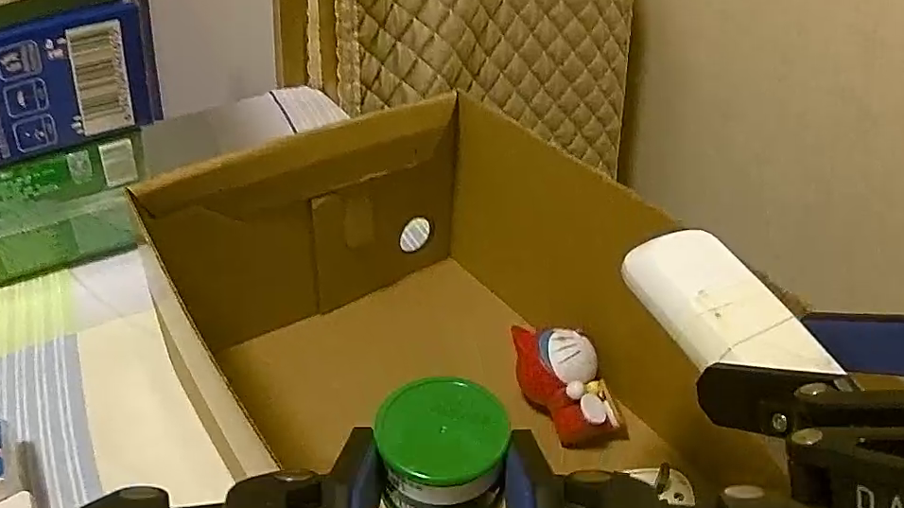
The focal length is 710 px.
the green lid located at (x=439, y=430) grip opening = 1.1 inches.
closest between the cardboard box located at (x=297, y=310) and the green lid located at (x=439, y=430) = The green lid.
